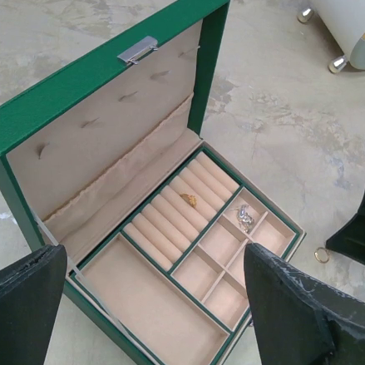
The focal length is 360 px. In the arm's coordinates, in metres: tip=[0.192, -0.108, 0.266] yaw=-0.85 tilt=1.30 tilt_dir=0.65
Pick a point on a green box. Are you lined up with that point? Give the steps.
Green box: pixel (90, 75)
Where the gripper would land if it went straight down: (101, 313)
Gap right in the image ≈ -0.036 m
Gap up in the image ≈ 0.117 m
Image right, in the arm's axes = (cos(yaw), sin(yaw)) = (cos(-0.85), sin(-0.85)) = (0.660, -0.751)
Image up, in the arm's axes = (-sin(yaw), cos(yaw)) = (0.751, 0.660)
Move = gap right · image right + gap up · image up = -0.036 · (0.660, -0.751) + 0.117 · (0.751, 0.660) = (0.064, 0.104) m
Goal = tip + move = (0.192, -0.108) + (0.064, 0.104) = (0.256, -0.004) m
Distance to move = √(0.064² + 0.104²) = 0.122 m
Lined up (within 0.02 m)? 0.122 ≥ 0.02, so no
